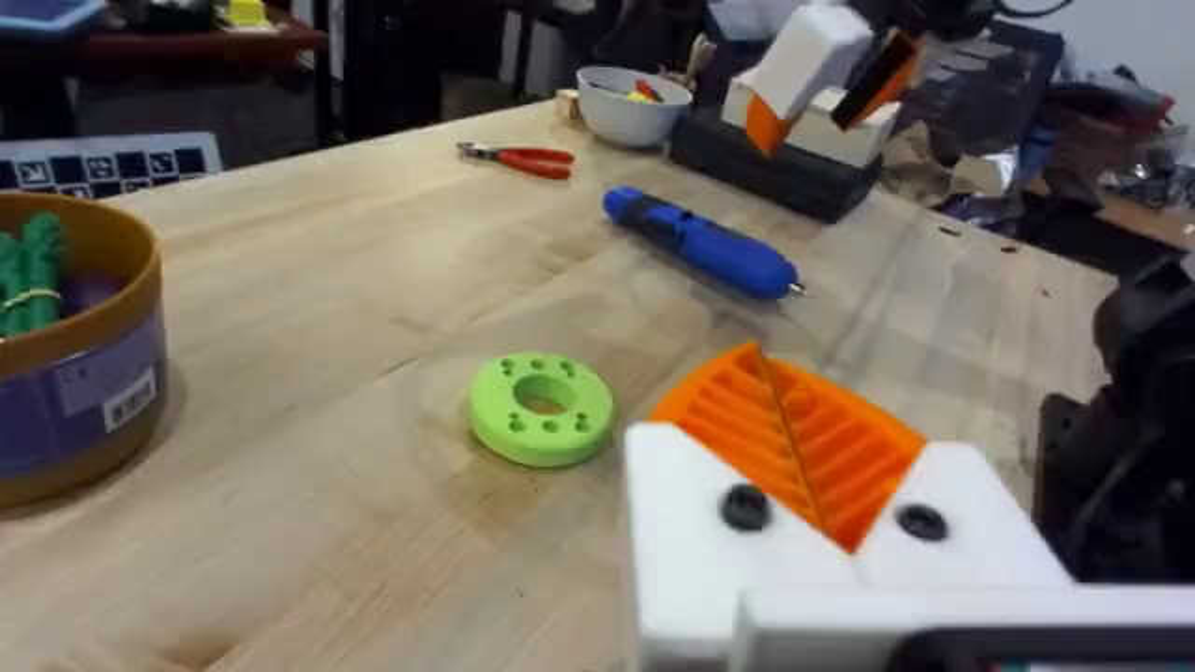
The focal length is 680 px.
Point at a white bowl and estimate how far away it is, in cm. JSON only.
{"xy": [628, 122], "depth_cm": 84.8}
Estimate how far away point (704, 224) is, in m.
0.622
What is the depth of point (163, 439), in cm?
36.2
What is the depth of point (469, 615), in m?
0.309
